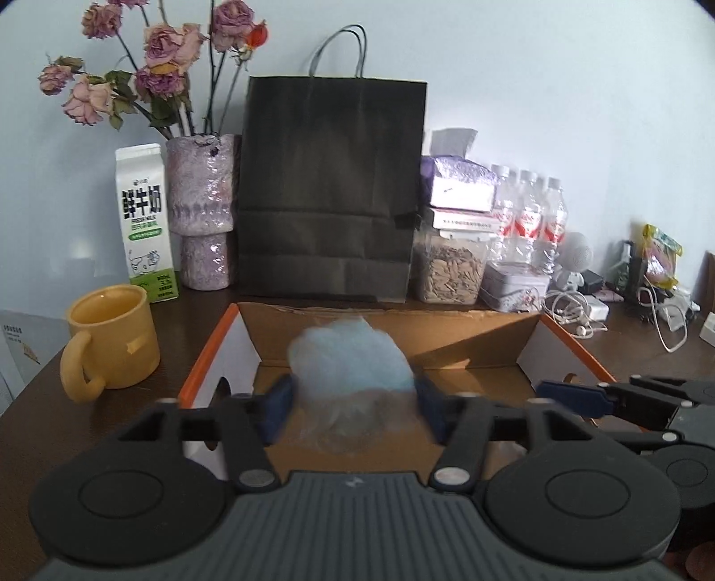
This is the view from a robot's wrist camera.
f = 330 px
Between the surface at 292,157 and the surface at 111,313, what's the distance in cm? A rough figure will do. A string stretched from the surface at 292,157 to the surface at 111,313 would measure 31 centimetres.
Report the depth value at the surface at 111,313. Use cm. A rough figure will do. The surface at 111,313 sits 30 centimetres from the camera.
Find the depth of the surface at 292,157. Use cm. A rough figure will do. The distance between the lens and the surface at 292,157 is 43 centimetres.
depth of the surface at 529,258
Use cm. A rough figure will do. The camera's distance to the surface at 529,258 comes out to 56 centimetres.
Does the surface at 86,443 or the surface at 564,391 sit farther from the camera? Measured from the camera, the farther of the surface at 86,443 and the surface at 564,391 is the surface at 86,443.
